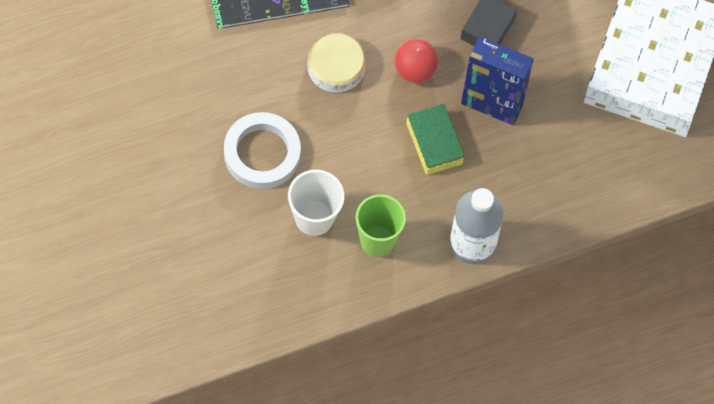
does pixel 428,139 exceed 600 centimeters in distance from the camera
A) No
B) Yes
A
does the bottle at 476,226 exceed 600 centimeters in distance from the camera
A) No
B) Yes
A
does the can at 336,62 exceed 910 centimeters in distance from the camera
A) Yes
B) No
B
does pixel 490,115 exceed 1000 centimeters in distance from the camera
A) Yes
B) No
B
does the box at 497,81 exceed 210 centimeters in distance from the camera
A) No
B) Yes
B
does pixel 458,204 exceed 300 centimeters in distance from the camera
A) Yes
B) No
A
